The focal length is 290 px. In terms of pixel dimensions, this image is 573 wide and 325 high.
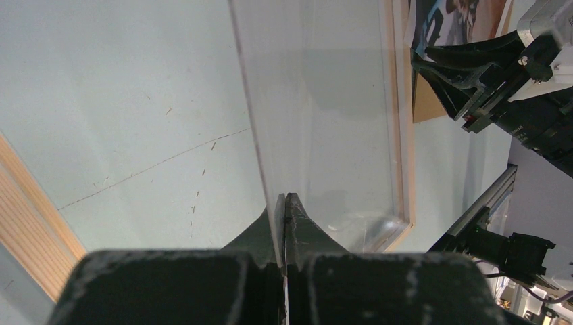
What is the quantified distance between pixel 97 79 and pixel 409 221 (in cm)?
37.5

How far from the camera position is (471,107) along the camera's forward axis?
0.265 meters

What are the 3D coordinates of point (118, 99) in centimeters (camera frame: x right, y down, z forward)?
(-9.2, -3.5, 15.7)

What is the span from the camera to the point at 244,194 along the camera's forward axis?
8.86 inches

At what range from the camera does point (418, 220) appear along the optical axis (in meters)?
0.446

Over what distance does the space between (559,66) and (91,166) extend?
28.0cm

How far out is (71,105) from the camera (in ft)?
0.475

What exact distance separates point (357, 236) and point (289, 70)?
21.4 centimetres

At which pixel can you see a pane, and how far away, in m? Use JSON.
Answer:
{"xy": [325, 101], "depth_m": 0.259}

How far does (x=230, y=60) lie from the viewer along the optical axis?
0.193 meters

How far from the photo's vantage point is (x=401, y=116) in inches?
13.00

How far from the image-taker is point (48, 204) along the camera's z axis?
0.147 m

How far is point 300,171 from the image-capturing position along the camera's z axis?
257mm

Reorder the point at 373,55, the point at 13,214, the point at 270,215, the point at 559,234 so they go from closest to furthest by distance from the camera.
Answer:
the point at 270,215, the point at 13,214, the point at 373,55, the point at 559,234

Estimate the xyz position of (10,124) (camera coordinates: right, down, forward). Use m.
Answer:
(-0.127, -0.018, 0.132)

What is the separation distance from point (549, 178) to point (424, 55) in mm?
672

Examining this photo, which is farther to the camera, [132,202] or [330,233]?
[330,233]

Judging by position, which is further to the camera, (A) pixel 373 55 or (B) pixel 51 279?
(A) pixel 373 55
